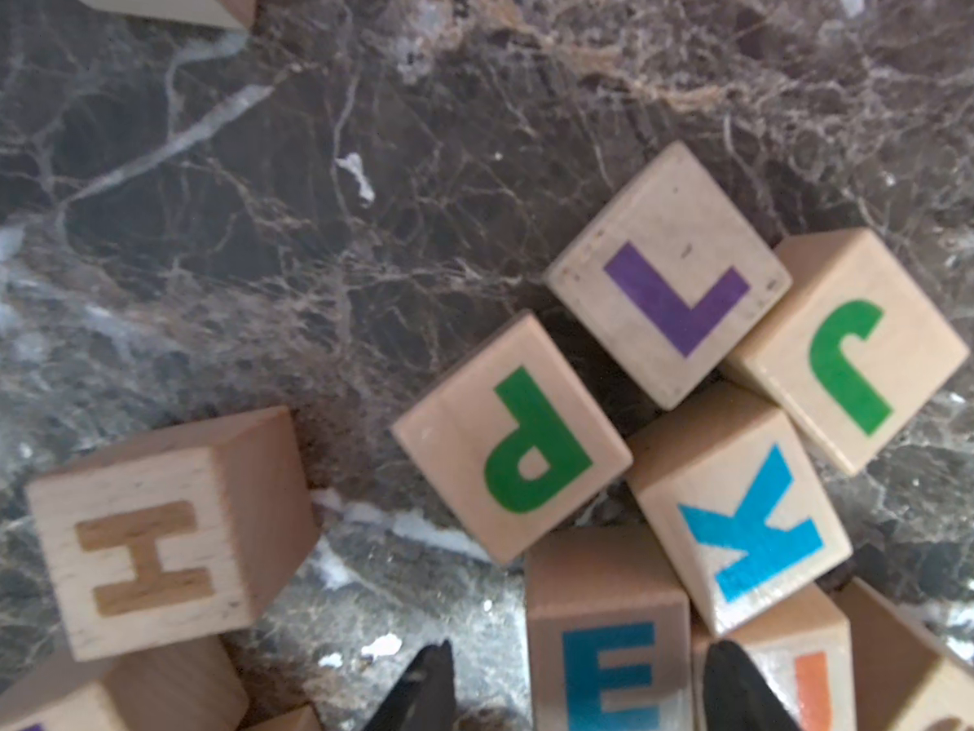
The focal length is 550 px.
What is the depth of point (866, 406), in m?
0.094
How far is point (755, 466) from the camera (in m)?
0.094
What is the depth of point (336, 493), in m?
0.118
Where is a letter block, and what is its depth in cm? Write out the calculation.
Position in the image: (667, 276)
Endpoints: (602, 344), (737, 209)
Span in the image = √((737 - 602)² + (344 - 209)²) = 191 px
Physical span ≈ 3.0 cm
Distance = focal length × physical span / span in the image = 550 × 3.0 / 191 = 8.6 cm
